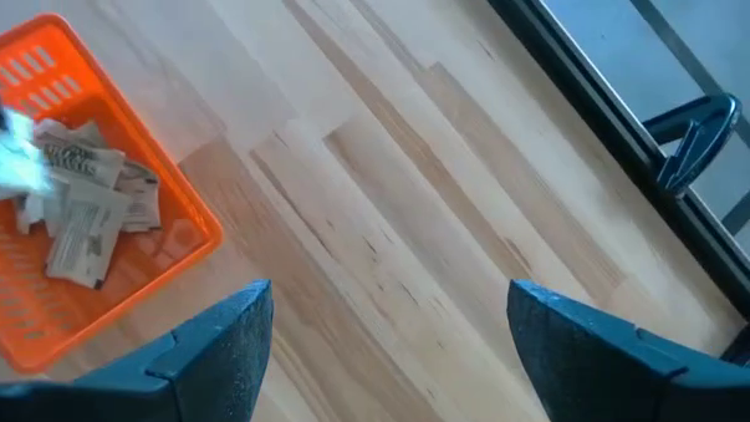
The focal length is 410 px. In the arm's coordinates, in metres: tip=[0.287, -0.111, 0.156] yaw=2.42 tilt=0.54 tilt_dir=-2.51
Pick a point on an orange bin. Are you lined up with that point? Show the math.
Orange bin: pixel (37, 313)
Where the gripper would land: (341, 294)
Offset right in the picture ≈ -0.168 m
Offset up in the picture ≈ -0.012 m
Picture right, in the arm's axes = (cos(yaw), sin(yaw)) = (cos(2.42), sin(2.42)) = (-0.751, 0.661)
Picture up, in the arm's axes = (-sin(yaw), cos(yaw)) = (-0.661, -0.751)
Move = offset right × picture right + offset up × picture up = -0.168 × (-0.751, 0.661) + (-0.012) × (-0.661, -0.751) = (0.134, -0.102) m
Goal = tip + move = (0.287, -0.111) + (0.134, -0.102) = (0.421, -0.213) m
Distance to move = √(0.134² + (-0.102)²) = 0.168 m
Lined up (within 0.02 m)? 0.168 ≥ 0.02, so no
